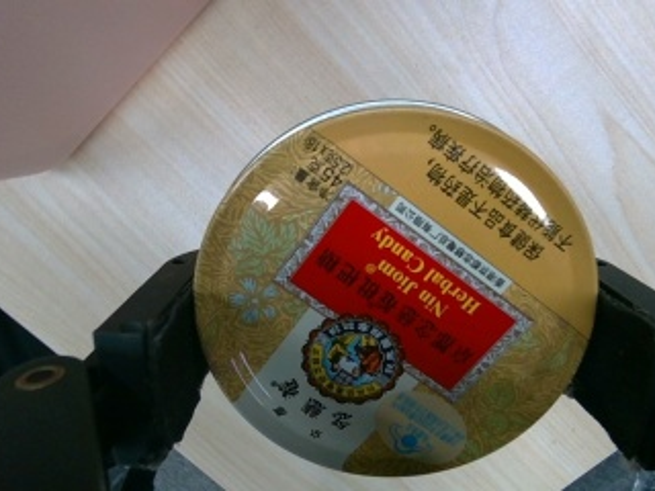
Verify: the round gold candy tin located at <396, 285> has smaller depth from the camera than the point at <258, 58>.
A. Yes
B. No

A

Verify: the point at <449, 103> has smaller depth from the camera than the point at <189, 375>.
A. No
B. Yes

A

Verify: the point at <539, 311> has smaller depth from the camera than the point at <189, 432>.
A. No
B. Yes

B

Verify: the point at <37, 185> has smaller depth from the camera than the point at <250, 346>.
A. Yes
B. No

B

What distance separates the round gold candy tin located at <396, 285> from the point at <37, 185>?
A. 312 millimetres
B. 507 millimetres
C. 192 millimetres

C

